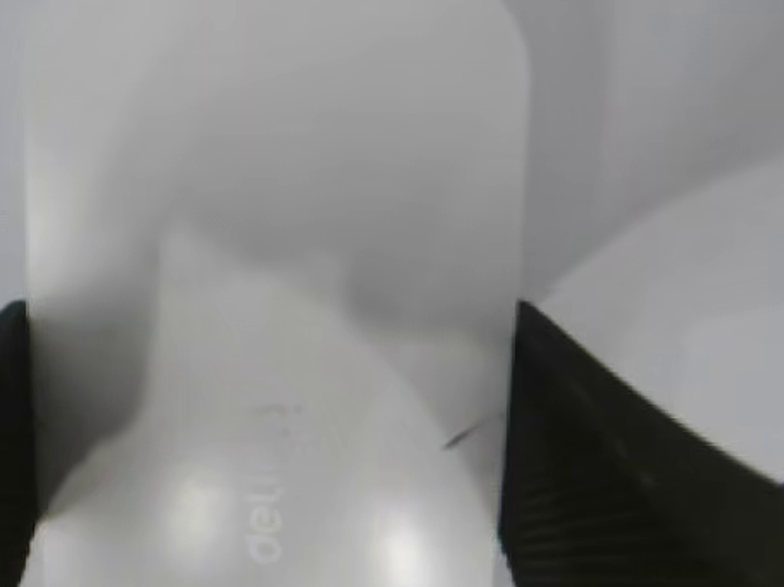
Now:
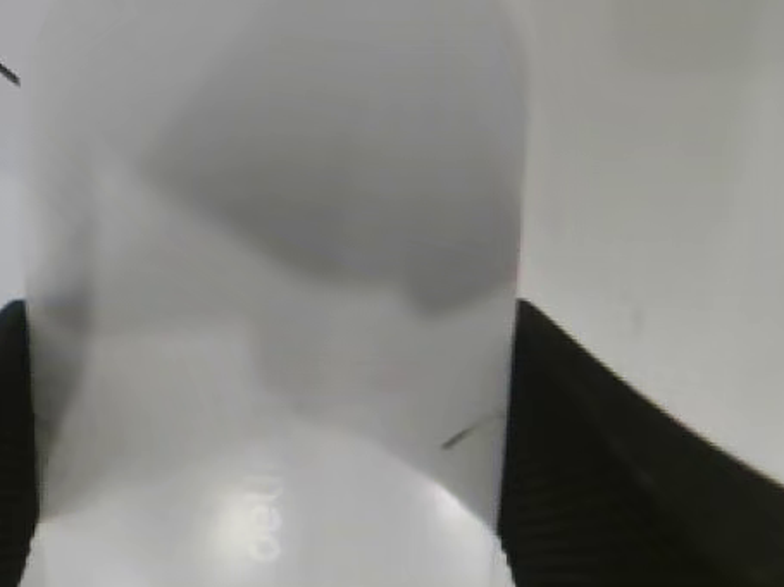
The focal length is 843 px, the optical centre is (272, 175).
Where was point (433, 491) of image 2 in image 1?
moved
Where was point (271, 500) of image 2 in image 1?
moved
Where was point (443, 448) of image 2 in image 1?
moved
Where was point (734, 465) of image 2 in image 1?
on the gripper
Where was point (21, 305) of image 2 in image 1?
on the gripper
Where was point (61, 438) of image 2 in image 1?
moved
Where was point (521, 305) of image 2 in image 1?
on the gripper
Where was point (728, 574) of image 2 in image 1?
on the gripper
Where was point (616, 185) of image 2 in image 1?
out of view
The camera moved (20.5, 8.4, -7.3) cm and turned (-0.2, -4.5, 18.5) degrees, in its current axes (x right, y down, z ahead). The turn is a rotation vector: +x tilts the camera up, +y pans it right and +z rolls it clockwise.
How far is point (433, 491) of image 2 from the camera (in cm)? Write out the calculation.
In image 1: it moved, so can't triangulate
Depth by eye ~ 10.8 cm
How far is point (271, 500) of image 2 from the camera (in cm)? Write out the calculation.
In image 1: it moved, so can't triangulate
Depth by eye ~ 10.8 cm
